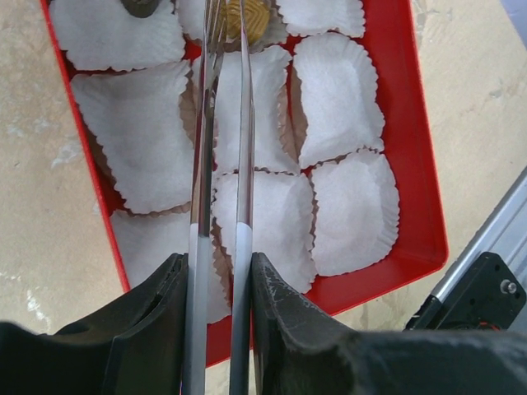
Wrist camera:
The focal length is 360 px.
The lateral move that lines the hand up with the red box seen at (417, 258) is 13 centimetres to the right.
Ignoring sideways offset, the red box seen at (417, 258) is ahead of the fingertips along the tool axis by 6 centimetres.
